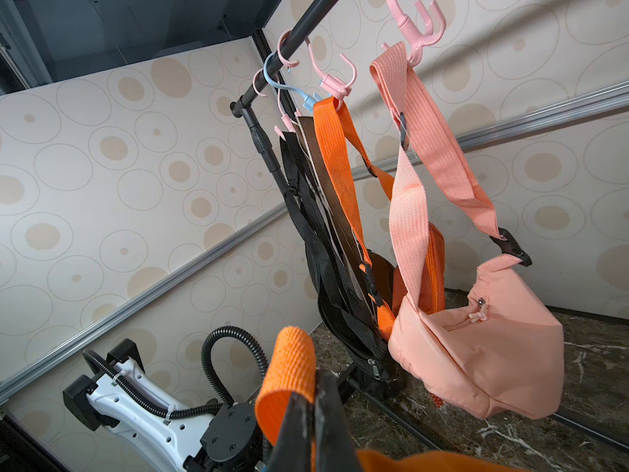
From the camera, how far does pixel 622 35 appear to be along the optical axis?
38.1 centimetres

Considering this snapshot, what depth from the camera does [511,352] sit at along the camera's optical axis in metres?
0.279

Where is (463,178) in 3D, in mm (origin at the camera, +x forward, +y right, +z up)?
(313, 177, 64)

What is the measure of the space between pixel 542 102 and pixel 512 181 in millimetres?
156

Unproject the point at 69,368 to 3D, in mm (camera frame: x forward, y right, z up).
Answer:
(628, -584, -295)

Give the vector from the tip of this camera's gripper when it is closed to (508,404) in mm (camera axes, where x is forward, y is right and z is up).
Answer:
(150, 180, -96)

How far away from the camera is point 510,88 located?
0.500 metres

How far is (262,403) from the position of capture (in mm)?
77

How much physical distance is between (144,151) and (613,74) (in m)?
0.973

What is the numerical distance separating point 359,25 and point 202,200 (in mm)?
606

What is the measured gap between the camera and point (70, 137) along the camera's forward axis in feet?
2.053

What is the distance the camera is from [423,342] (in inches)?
10.14

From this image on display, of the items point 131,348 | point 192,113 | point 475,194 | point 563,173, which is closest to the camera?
point 475,194

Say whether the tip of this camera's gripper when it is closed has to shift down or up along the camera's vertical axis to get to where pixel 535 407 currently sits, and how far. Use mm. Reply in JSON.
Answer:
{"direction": "down", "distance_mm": 99}

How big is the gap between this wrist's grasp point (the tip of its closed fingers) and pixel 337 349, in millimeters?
790

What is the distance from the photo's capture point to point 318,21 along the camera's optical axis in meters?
0.304

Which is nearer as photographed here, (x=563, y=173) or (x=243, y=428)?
(x=243, y=428)

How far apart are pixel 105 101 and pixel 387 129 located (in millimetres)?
734

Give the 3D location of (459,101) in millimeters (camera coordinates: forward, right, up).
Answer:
(572, 315, 272)

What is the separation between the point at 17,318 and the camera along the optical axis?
57.7cm

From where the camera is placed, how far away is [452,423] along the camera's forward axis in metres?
0.518

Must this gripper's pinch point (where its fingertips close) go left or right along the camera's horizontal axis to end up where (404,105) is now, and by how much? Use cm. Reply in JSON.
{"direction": "right", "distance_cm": 8.8}

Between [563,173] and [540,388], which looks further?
[563,173]

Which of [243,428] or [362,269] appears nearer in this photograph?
[243,428]

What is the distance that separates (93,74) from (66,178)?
9.86 inches

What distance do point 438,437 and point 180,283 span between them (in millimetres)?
718

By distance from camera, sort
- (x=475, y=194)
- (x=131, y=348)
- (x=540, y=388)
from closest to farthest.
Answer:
(x=540, y=388)
(x=475, y=194)
(x=131, y=348)
